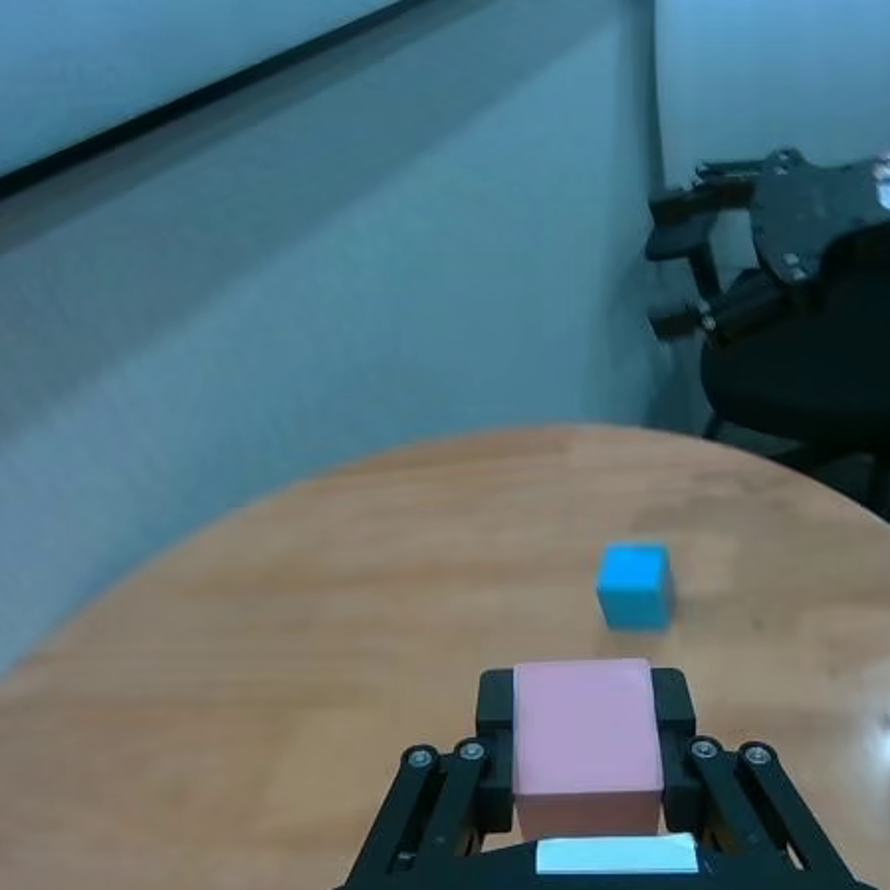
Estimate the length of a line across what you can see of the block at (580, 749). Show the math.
Physical span ≈ 2.8 cm
Endpoints: (514, 752), (659, 746)
Span in the image = √((659 − 514)² + (752 − 746)²) = 145 px
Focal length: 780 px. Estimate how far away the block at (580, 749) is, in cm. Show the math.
Depth = focal length × physical span / span in the image = 780 × 2.8 / 145 = 15.1 cm
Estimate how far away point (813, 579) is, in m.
0.377
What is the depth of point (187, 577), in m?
0.521
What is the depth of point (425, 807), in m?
0.137
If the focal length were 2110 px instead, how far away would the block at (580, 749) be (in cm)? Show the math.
Depth = focal length × physical span / span in the image = 2110 × 2.8 / 145 = 40.7 cm
